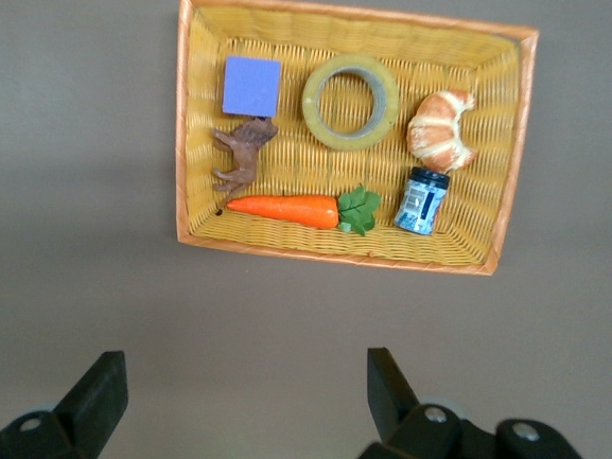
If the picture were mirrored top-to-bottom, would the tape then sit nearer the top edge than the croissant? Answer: No
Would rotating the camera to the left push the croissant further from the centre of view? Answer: Yes
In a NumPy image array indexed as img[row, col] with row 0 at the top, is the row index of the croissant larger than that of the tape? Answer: Yes
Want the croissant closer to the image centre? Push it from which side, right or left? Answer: Right
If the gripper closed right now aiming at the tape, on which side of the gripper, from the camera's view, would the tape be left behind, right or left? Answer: Right
